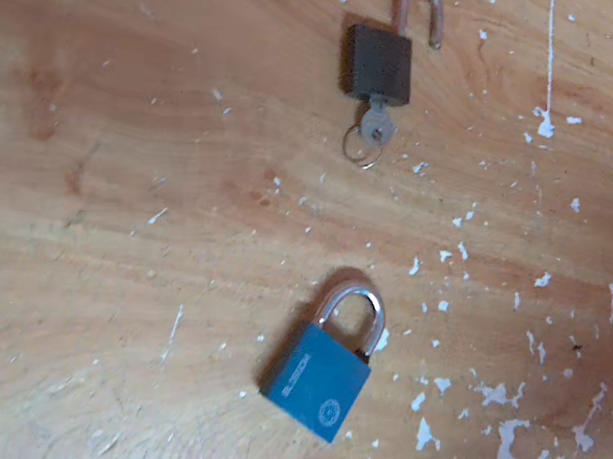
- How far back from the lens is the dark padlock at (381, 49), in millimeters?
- 251 millimeters or so.
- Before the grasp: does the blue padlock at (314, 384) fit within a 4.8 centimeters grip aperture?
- yes
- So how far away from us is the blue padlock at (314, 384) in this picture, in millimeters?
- The camera is 232 millimeters from the blue padlock at (314, 384).
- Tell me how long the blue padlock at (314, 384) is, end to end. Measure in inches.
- Looks like 2.5 inches.
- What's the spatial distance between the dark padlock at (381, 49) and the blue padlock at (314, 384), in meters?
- About 0.139 meters, straight-line.
